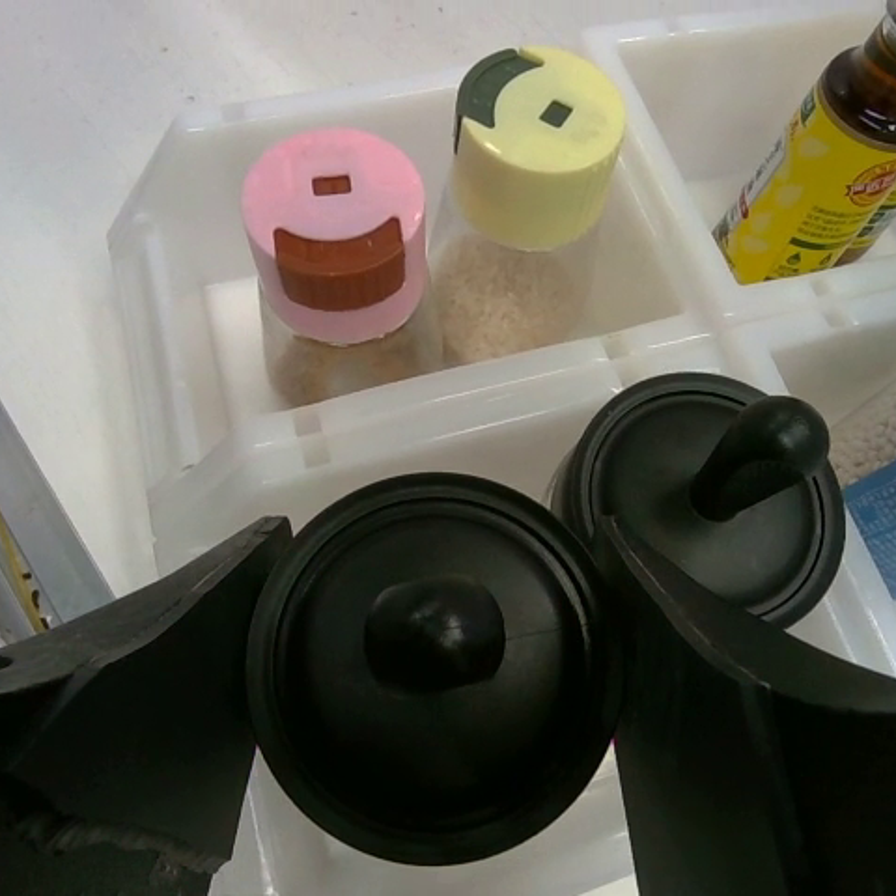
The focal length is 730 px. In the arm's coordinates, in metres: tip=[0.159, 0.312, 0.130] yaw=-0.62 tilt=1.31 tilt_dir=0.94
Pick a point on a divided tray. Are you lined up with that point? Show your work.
Divided tray: pixel (155, 243)
Going straight down, the gripper lands at: (441, 540)
Gap right in the image ≈ -0.099 m
Gap up in the image ≈ 0.122 m
Image right, in the arm's axes = (cos(yaw), sin(yaw)) = (cos(-0.62), sin(-0.62)) = (0.814, -0.581)
Image up, in the arm's axes = (-sin(yaw), cos(yaw)) = (0.581, 0.814)
Move = gap right * image right + gap up * image up = -0.099 * (0.814, -0.581) + 0.122 * (0.581, 0.814) = (-0.010, 0.157) m
New position = tip + move = (0.159, 0.312) + (-0.010, 0.157) = (0.149, 0.469) m
Length of the move = sqrt((-0.010)^2 + 0.157^2) = 0.157 m
Lined up (within 0.02 m)? 0.157 >= 0.02, so no
